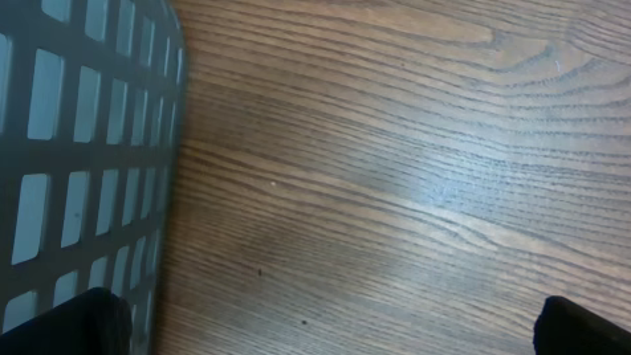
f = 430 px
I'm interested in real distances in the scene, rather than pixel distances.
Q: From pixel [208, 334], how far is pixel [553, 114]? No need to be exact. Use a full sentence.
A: In the real scene, pixel [208, 334] and pixel [553, 114] are separated by 28cm, point to point.
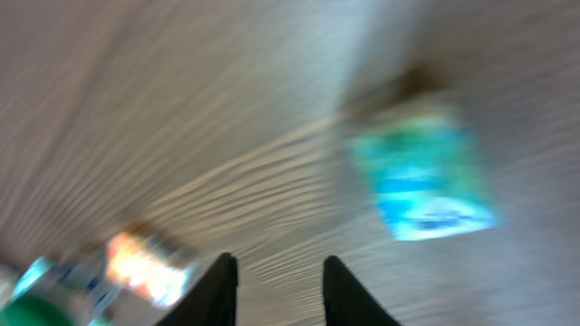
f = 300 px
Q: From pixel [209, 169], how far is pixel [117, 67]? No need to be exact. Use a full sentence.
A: In the real scene, pixel [209, 169] and pixel [117, 67] are separated by 10cm, point to point.
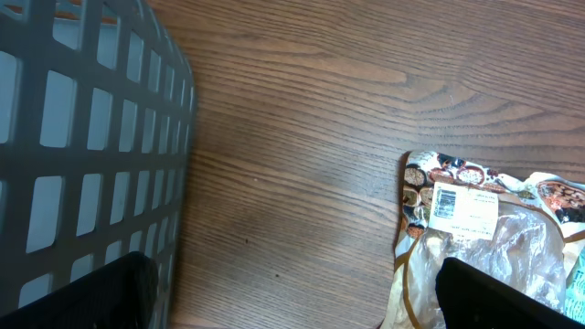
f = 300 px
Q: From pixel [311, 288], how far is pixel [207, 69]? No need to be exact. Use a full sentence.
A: In the real scene, pixel [311, 288] and pixel [207, 69] are separated by 24cm, point to point.
